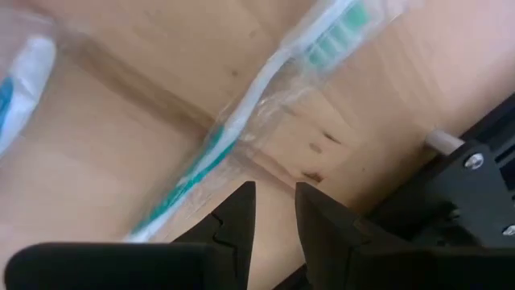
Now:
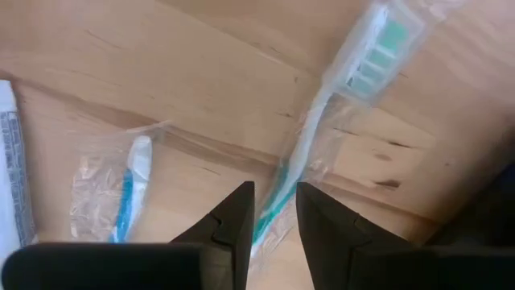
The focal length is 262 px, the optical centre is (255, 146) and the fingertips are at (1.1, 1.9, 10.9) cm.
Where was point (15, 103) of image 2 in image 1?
out of view
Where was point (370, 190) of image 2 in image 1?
[295, 180]
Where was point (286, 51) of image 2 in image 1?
out of view
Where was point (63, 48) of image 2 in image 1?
out of view
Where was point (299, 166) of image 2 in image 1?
[233, 135]
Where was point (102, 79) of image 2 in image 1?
out of view
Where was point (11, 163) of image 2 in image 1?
out of view
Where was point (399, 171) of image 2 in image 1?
[324, 166]
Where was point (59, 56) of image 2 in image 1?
out of view
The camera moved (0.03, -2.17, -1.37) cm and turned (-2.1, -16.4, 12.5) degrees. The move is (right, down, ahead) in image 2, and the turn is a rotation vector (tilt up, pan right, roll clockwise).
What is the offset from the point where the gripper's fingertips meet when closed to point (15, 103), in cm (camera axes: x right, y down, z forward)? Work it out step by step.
Same point in image 1: out of view, so can't triangulate
Depth by eye ≈ 10.3 cm
Right of the camera ≈ -9.6 cm
Down from the camera ≈ -1.7 cm
Offset = (right, down, depth) - fingertips = (-9.6, -1.7, 10.3) - (1.1, 1.9, 10.9) = (-10.7, -3.6, -0.6) cm
Would the fingertips close on that exact spot? no
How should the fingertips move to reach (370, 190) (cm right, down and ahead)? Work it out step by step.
Same point in image 1: (295, 180)
Lens distortion: small
Corrected for the turn = (295, 180) rotated by (2.1, 16.4, -12.5) degrees = (383, 154)
Disparity in y = 154 - 190 = -36 px
Pixels from centre = 154 - 146 = 8 px
Depth = (focal length · move down - pixels from centre · move ahead) / disparity = (262 · (-2.17) - 8 · (-1.37)) / (-36) = (-568.54 - (-10.96)) / (-36) = -557.58 / (-36) = 15.5 cm
Right of the camera = (x - centre x) · depth / focal length = (370 - 255) · 15.5 / 262 = 6.8 cm
Down from the camera = (y - centre y) · depth / focal length = (190 - 146) · 15.5 / 262 = 2.6 cm
Offset = (right, down, depth) - fingertips = (6.8, 2.6, 15.5) - (1.1, 1.9, 10.9) = (5.7, 0.7, 4.6) cm
Would the fingertips close on that exact spot? no
